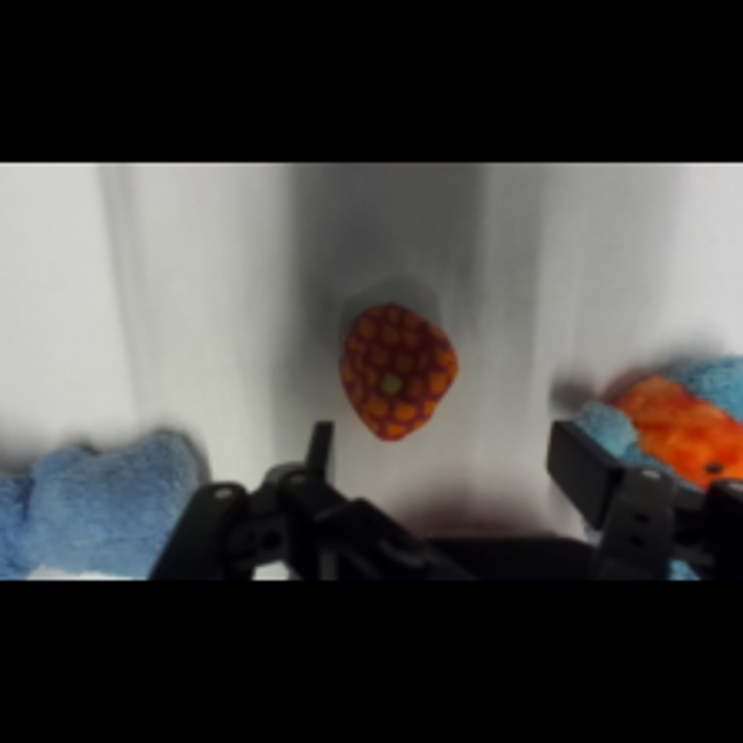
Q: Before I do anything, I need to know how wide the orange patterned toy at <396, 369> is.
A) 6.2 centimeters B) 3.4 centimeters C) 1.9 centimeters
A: A
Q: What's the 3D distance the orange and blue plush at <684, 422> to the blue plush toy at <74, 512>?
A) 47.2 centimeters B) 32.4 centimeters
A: B
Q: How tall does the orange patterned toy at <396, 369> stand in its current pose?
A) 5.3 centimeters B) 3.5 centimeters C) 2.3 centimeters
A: A
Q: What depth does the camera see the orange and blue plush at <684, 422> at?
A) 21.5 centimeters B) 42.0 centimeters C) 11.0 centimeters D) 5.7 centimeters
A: A
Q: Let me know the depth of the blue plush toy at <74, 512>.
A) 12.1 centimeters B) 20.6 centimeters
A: B
